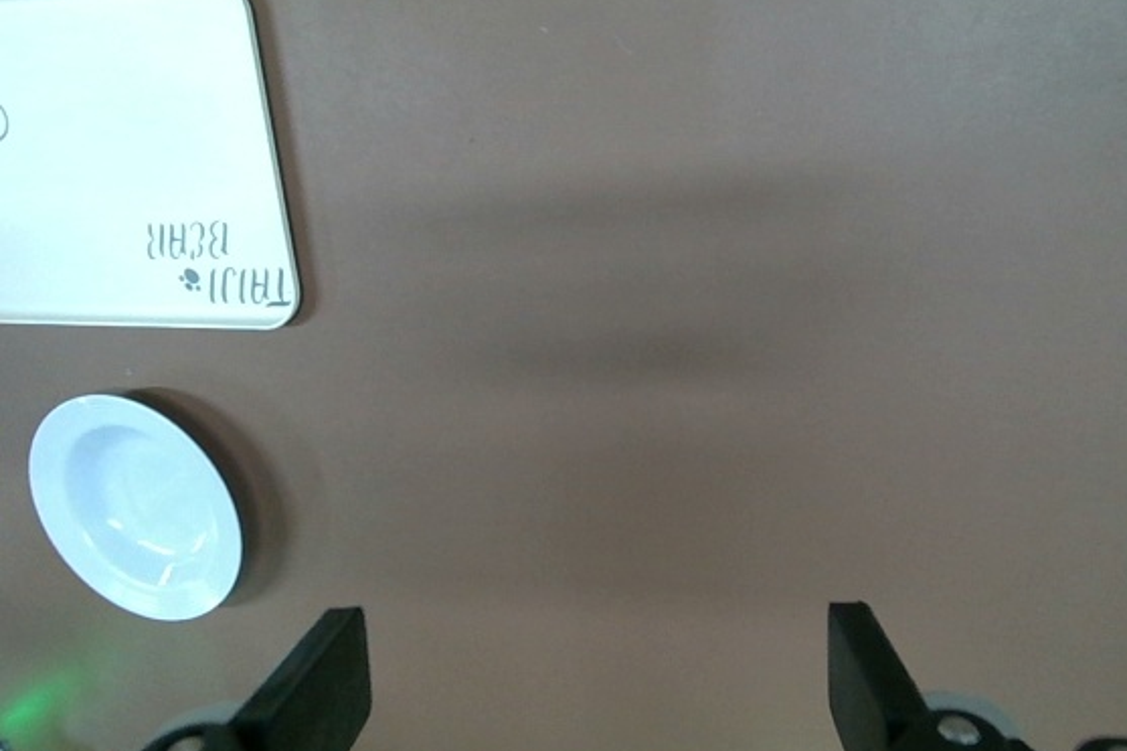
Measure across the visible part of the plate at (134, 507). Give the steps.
Actual span ~ 22.0 cm
Edge pixels: (64, 402), (206, 614)
Span in the image = sqrt((206 - 64)**2 + (614 - 402)**2) = 255 px
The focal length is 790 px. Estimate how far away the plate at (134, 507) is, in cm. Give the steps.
Depth = focal length * actual span / span in the image = 790 * 22.0 / 255 = 68.2 cm
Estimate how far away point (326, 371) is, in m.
0.629
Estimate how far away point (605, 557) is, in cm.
61.2
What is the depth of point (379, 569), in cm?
67.4
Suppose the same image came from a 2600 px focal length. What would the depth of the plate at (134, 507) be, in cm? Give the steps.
Depth = focal length * actual span / span in the image = 2600 * 22.0 / 255 = 224.3 cm
